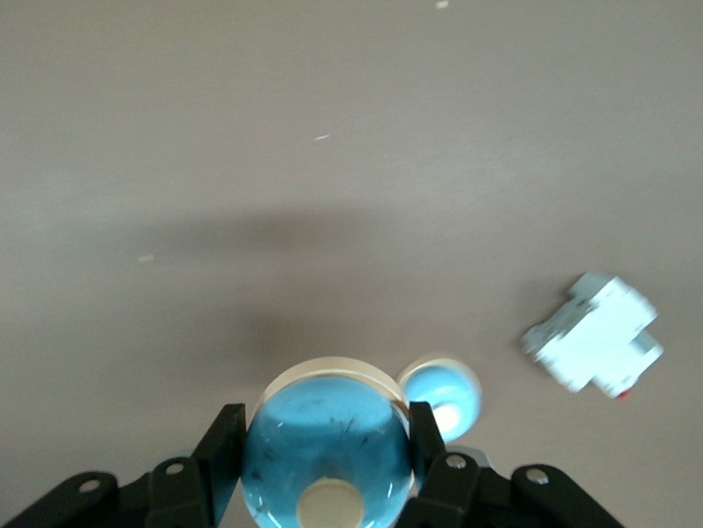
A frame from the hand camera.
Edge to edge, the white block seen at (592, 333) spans 8.3 centimetres.
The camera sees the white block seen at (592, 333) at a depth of 29.7 centimetres.
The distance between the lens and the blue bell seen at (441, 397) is 31.0 centimetres.
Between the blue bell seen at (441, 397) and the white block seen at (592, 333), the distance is 11.6 centimetres.
